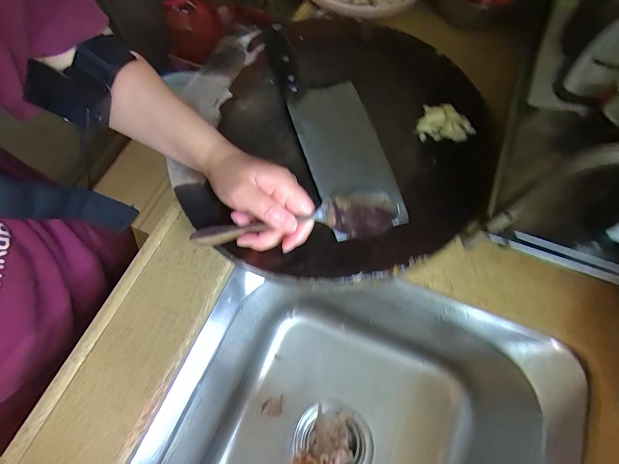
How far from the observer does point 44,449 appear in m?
0.295

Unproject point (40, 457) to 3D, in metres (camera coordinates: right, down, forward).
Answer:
(-0.238, 0.199, 0.293)

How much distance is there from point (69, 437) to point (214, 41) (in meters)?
1.323

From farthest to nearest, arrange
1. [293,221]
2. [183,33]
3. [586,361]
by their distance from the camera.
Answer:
1. [183,33]
2. [586,361]
3. [293,221]

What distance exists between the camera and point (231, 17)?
126.4cm

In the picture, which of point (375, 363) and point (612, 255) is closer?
point (612, 255)

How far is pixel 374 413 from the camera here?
0.468 m

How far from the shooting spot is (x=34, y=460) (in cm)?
29.2

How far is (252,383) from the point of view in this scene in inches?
19.32

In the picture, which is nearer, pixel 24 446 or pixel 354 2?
pixel 24 446

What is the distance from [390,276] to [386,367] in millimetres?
226

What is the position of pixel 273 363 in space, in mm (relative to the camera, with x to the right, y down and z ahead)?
(-54, 200, 503)

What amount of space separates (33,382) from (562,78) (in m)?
0.675

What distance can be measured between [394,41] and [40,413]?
559 mm

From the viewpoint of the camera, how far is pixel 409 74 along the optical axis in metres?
0.417

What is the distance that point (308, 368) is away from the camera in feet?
1.640

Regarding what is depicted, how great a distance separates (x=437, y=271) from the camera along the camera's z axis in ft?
1.149

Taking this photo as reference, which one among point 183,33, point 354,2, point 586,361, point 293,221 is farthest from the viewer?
point 183,33

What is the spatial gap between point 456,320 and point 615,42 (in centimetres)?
31.6

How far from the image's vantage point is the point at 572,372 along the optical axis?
0.314 m

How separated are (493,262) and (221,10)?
54.81 inches

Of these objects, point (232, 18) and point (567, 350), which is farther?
point (232, 18)

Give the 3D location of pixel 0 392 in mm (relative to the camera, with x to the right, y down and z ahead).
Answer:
(-273, 142, 293)
